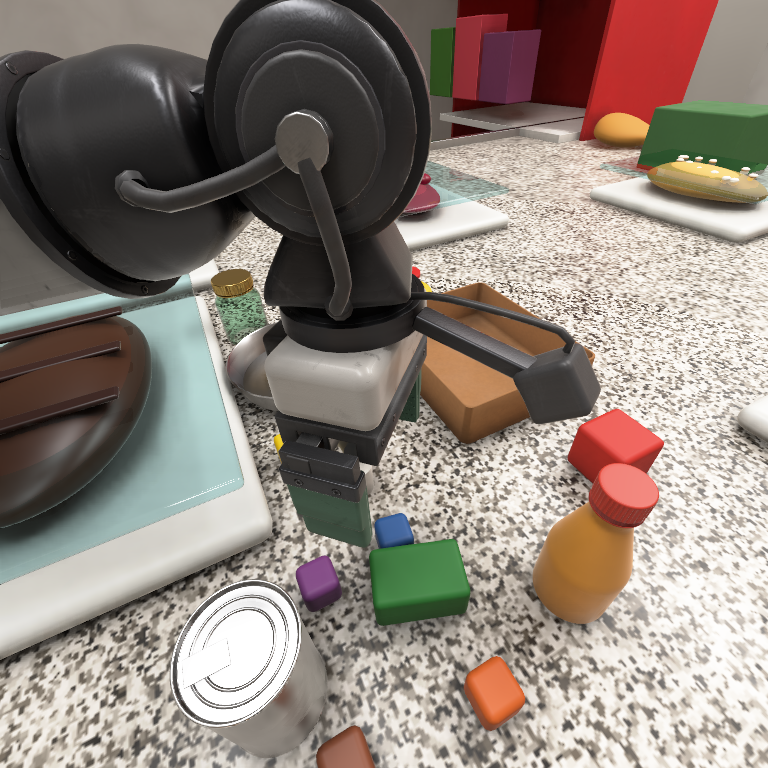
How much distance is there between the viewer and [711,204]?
2.923 ft

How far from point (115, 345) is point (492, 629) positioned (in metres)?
0.465

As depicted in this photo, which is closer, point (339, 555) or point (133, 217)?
point (133, 217)

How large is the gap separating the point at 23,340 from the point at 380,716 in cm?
55.5

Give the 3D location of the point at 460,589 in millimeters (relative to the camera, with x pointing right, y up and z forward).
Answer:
(55, -149, 288)

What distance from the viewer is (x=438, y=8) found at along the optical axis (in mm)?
2975

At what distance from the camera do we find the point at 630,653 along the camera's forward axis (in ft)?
0.941

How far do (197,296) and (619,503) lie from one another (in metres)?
0.681

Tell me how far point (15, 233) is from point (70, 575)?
0.295 meters

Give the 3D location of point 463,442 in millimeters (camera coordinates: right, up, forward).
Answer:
(87, -64, 437)

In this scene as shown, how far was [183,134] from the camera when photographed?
122 mm

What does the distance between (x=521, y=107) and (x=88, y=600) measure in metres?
2.732

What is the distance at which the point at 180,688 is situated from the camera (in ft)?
0.673

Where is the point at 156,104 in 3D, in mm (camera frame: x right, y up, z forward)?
(-68, 84, 119)

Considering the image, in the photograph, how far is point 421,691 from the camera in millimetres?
276

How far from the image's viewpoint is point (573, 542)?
0.263 metres

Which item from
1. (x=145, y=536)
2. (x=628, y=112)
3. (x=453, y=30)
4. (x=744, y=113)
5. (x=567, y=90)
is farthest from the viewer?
(x=567, y=90)

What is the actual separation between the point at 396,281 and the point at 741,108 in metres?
1.486

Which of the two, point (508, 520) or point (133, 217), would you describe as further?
point (508, 520)

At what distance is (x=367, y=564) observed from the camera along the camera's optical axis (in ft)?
1.133

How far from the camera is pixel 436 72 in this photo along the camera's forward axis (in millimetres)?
2069

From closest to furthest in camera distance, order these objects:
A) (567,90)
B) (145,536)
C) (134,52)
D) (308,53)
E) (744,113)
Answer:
(308,53) → (134,52) → (145,536) → (744,113) → (567,90)
